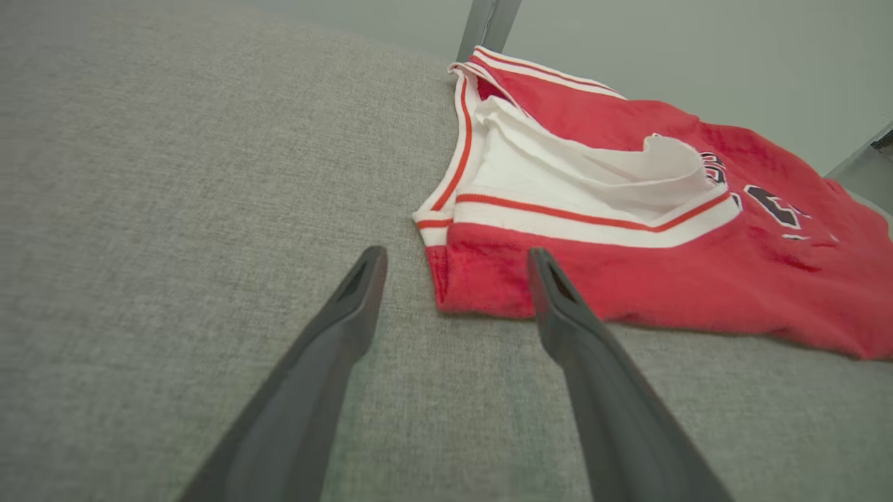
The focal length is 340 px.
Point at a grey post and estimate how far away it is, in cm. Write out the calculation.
Location: (488, 25)
Edge pixels: (465, 24), (507, 36)
Span in the image = √((507 − 465)² + (36 − 24)²) = 44 px
Real span ≈ 7.4 cm
Distance from the camera = focal length × real span ÷ span in the image = 340 × 7.4 ÷ 44 = 57.2 cm
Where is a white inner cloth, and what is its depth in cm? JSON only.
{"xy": [558, 175], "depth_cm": 17.0}
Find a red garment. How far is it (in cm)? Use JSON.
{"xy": [627, 285], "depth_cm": 13.8}
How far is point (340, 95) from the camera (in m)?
0.194
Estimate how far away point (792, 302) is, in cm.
16.3
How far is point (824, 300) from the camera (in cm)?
16.9
